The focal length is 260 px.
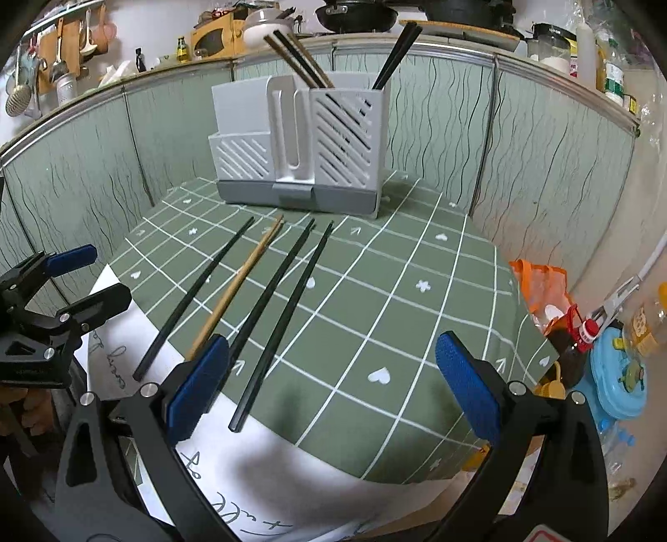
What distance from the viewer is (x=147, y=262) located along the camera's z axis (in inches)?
10.67

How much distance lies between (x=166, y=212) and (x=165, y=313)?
9.05 inches

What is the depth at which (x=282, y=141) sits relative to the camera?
29.0 cm

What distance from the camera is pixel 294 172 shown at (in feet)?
1.047

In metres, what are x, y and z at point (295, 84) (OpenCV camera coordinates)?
(-0.049, -0.256, 0.291)

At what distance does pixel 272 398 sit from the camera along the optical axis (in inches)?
6.29

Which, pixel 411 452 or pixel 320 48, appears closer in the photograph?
pixel 411 452

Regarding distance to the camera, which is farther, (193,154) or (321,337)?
(193,154)

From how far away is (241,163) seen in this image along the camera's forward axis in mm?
319

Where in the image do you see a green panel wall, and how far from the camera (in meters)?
(520, 137), 0.434 meters

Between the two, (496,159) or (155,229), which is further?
(496,159)

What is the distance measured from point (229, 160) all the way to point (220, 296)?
0.666 ft

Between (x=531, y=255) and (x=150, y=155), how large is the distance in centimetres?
122.5

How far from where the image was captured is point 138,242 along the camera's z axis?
0.993 ft

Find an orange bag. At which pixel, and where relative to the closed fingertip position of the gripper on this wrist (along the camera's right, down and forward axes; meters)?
(542,287), offset (0.542, 0.017, 0.363)

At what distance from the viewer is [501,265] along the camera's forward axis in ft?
0.830

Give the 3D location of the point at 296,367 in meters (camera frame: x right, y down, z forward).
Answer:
(-0.025, 0.074, 0.179)

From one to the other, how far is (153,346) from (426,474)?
0.784 ft

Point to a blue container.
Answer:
(618,375)

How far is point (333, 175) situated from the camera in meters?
0.300
